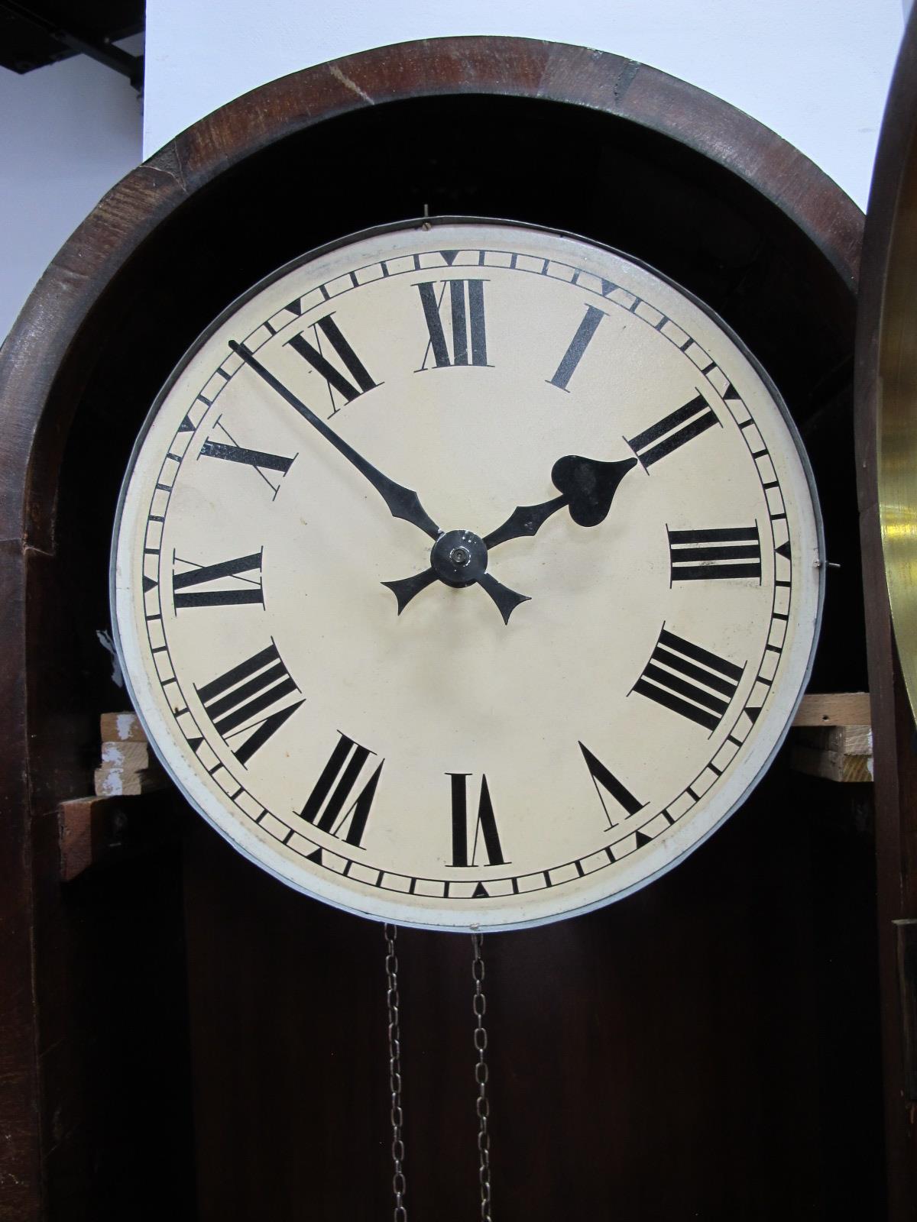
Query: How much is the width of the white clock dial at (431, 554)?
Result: About 31.5 centimeters
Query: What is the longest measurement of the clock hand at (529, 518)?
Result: About 12.5 centimeters
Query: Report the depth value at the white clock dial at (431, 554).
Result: About 61.6 centimeters
